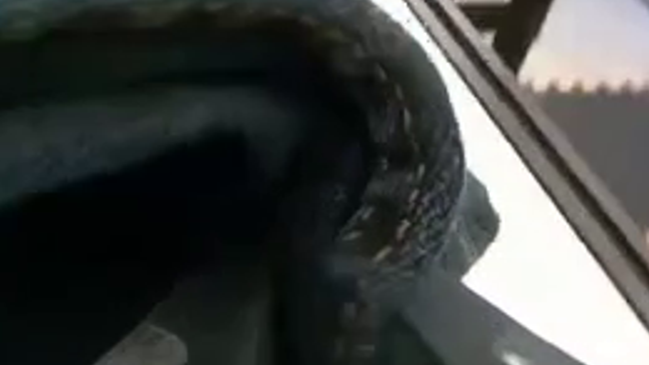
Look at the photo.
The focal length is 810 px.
Estimate, in the real 3D scene, the distance from the trousers seen at (390,173) to pixel (111,316). No need to be exact. Write numbers in words.

forty-two millimetres

Can you tell how far the trousers seen at (390,173) is from the camera? No need to be exact. Write numbers in words.

eighty-two millimetres

depth check: pixel (225,303) vs pixel (111,316), which is farther

pixel (111,316)

From the camera's point of view, is pixel (443,223) more than 190 millimetres away? True or false?

false

does pixel (288,83) sit further than 200 millimetres away from the lens
True or false?

false

I'd like the distance from the camera to pixel (185,353). No need to be exact. Write numbers in words.

sixty-nine millimetres

